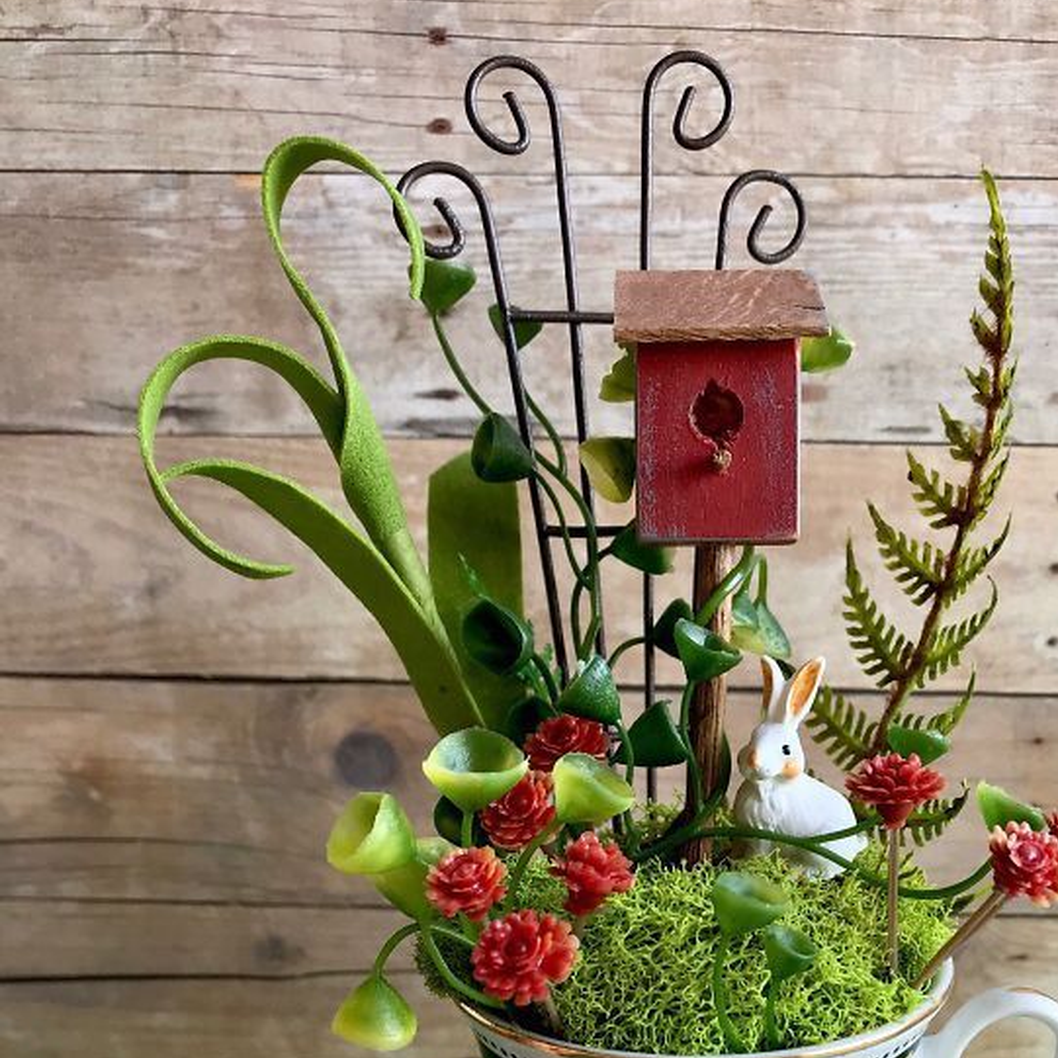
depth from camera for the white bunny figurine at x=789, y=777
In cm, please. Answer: Approximately 41.0 cm.
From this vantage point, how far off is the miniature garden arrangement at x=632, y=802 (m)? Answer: Roughly 0.387 m from the viewpoint.
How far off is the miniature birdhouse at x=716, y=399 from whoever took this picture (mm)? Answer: Looks like 394 mm.
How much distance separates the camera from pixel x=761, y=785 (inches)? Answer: About 16.1 in.
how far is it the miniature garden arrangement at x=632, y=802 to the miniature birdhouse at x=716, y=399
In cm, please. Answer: Looks like 6.8 cm.
